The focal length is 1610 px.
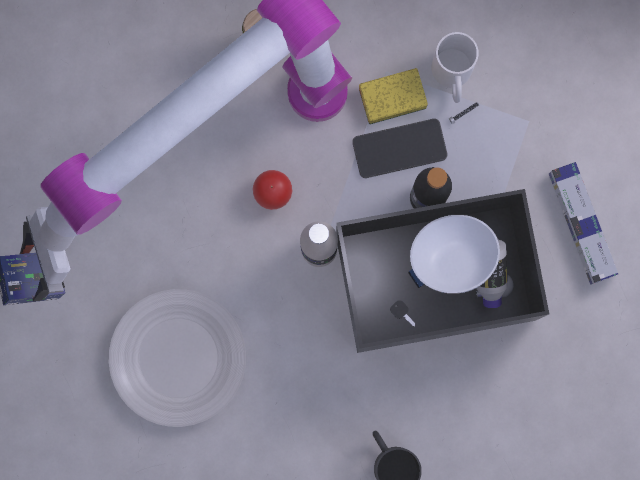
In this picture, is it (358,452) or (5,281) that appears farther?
(358,452)

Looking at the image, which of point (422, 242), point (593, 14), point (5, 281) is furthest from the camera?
point (593, 14)

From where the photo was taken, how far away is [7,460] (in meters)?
2.638

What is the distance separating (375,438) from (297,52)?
749mm

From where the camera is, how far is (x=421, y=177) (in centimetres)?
252.8

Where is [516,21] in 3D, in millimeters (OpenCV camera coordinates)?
(333, -370, 2718)

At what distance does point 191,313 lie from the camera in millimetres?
2656

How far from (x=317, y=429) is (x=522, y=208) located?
49.7 cm

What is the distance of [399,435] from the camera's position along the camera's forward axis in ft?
8.668

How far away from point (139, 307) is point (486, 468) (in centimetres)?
62.9

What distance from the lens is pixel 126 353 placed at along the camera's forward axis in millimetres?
2646

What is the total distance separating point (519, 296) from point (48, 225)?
32.87 inches

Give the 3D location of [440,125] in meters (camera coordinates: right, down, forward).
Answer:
(0.202, -0.192, 2.691)

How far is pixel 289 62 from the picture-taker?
2522mm

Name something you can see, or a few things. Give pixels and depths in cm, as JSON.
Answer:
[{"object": "phone", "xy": [399, 148], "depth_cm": 268.6}, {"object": "sponge", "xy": [393, 96], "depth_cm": 267.0}]

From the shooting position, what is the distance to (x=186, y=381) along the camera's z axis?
264.8 centimetres

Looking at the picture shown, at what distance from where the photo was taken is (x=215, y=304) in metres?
2.645

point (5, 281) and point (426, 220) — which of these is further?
point (426, 220)
